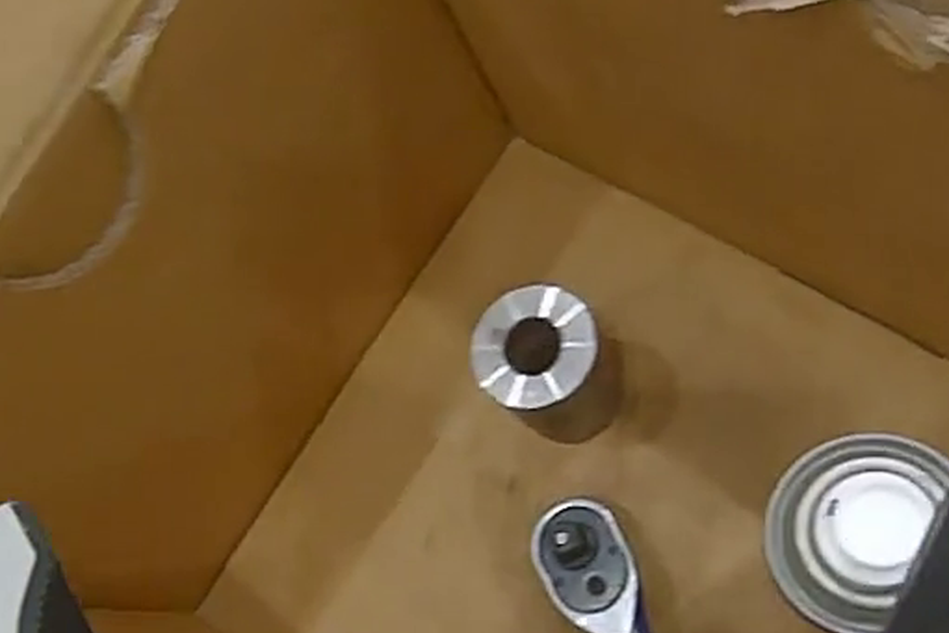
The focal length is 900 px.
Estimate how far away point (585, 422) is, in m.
0.289
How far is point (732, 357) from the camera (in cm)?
30.0
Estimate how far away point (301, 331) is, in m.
0.307
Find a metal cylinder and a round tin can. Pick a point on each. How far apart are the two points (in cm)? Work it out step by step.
Metal cylinder: at (535, 353), depth ≈ 27.8 cm
Round tin can: at (849, 516), depth ≈ 27.3 cm
Gap in the image plane ≈ 10.8 cm
Depth gap = 27.8 - 27.3 = 0.5 cm
Distance = √(gap in the image plane² + depth gap²) = √(10.8² + 0.5²) = 10.8 cm
